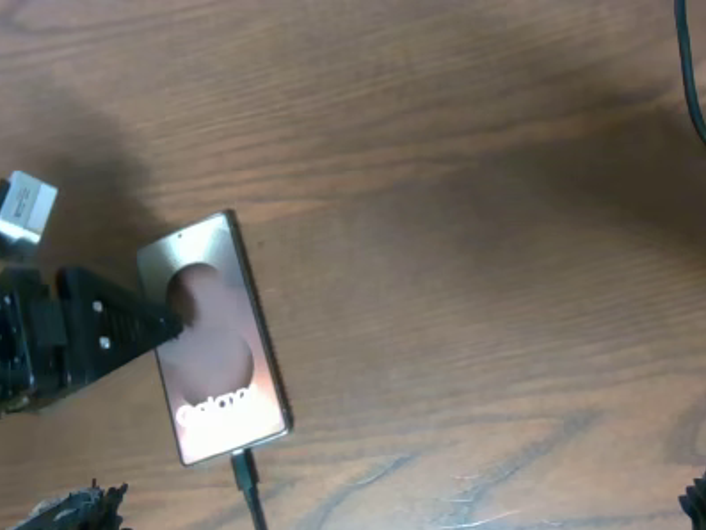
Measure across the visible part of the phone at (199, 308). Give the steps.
Physical size: about 16.3 cm
Edges: (178, 231), (238, 449)
Size in pixels = sqrt((238 - 178)^2 + (449 - 231)^2) = 226 px
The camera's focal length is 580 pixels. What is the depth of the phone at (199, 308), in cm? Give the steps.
Depth = focal length * physical size / size in pixels = 580 * 16.3 / 226 = 41.8 cm
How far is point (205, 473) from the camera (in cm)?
37.8
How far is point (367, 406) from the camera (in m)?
0.372
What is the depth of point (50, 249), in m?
0.436
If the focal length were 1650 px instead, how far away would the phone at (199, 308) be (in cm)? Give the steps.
Depth = focal length * physical size / size in pixels = 1650 * 16.3 / 226 = 119.0 cm
